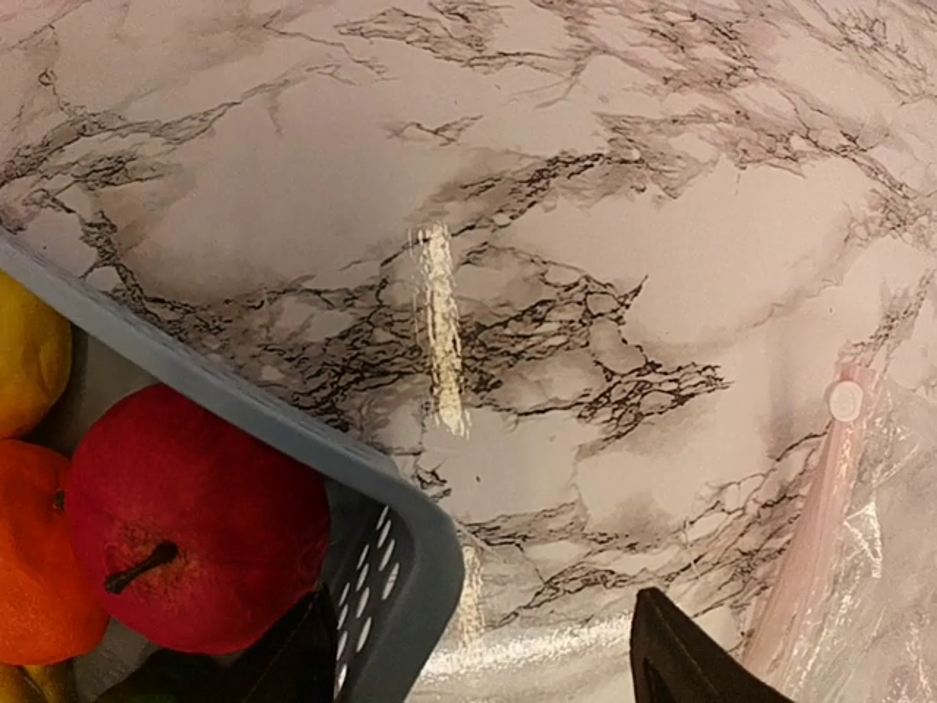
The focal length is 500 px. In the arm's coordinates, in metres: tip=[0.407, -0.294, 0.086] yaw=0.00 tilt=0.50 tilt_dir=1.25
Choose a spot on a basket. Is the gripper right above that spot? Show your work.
Basket: pixel (382, 614)
Spot straight below the gripper: (446, 520)
Gap right in the picture ≈ -0.021 m
Gap up in the picture ≈ 0.002 m
Picture right, in the arm's axes = (cos(yaw), sin(yaw)) = (cos(0.00), sin(0.00)) = (1.000, 0.000)
Picture up, in the arm's axes = (-sin(yaw), cos(yaw)) = (0.000, 1.000)
Move = gap right × picture right + gap up × picture up = -0.021 × (1.000, 0.000) + 0.002 × (0.000, 1.000) = (-0.021, 0.002) m
Target = tip + move = (0.407, -0.294) + (-0.021, 0.002) = (0.386, -0.292) m
Distance to move = √((-0.021)² + 0.002²) = 0.021 m
Lined up (within 0.02 m)? 0.021 ≥ 0.02, so no
